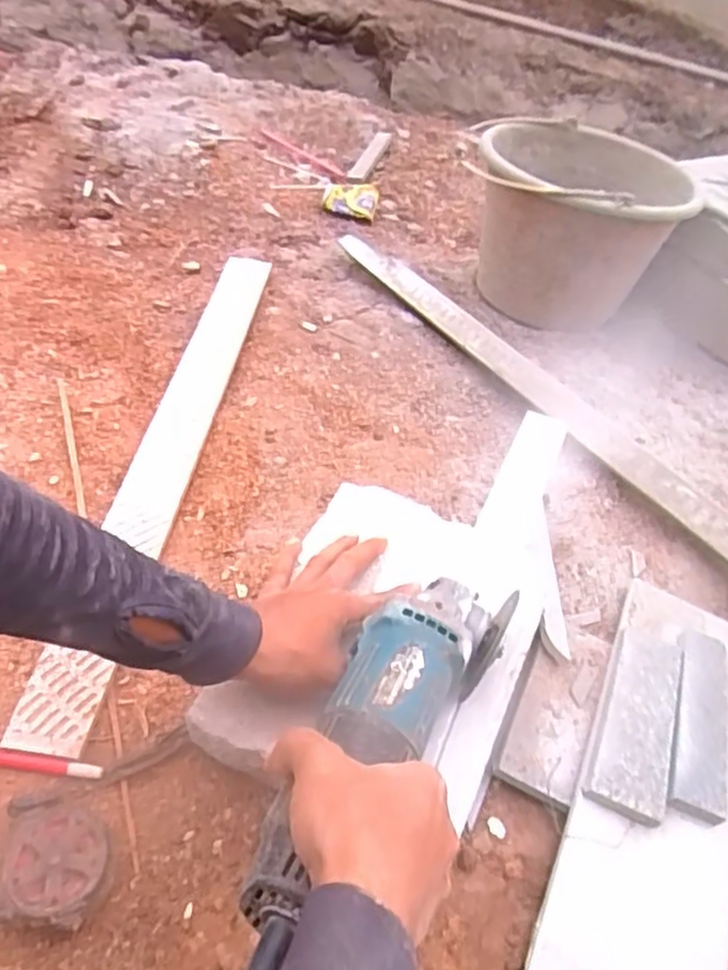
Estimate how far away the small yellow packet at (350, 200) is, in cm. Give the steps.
Edge pixels: (321, 203), (378, 203)
Actual size ≈ 9.7 cm
Size in the image = 378 − 321 = 57 px
Focal length ≈ 710 px
Depth = focal length × actual size ÷ size in the image = 710 × 9.7 ÷ 57 = 120.8 cm
